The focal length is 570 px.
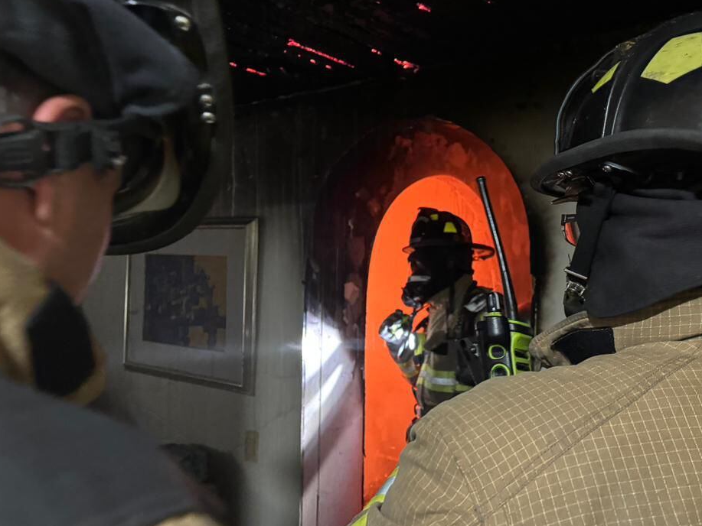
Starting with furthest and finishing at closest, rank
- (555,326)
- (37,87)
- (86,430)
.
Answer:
1. (555,326)
2. (37,87)
3. (86,430)

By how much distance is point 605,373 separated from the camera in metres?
0.57

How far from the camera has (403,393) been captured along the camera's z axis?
1985mm

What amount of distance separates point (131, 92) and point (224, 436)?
1.88m

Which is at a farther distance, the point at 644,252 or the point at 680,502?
the point at 644,252

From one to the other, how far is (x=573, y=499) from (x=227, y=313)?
1711 millimetres

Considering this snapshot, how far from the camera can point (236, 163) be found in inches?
83.4

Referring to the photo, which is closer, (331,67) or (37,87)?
(37,87)

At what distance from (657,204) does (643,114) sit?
14cm

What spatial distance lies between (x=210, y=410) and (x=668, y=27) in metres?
1.79

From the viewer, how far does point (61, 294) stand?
0.29 m

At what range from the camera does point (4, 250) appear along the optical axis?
26 centimetres

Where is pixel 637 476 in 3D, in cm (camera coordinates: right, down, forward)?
(26, 19, 52)

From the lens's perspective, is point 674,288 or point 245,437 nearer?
point 674,288

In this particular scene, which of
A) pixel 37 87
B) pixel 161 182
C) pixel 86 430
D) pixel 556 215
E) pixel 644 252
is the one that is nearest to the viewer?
pixel 86 430

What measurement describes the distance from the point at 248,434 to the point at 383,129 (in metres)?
1.18

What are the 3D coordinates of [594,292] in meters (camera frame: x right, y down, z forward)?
(0.30, 0.04, 0.69)

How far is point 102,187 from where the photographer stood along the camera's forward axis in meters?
0.33

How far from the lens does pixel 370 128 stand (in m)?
1.87

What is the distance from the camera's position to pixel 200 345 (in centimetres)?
204

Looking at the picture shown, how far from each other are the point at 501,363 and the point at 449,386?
27cm

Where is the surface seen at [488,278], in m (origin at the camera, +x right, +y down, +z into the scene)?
(0.41, 0.05, 1.69)

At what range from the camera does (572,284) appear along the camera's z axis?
94 centimetres
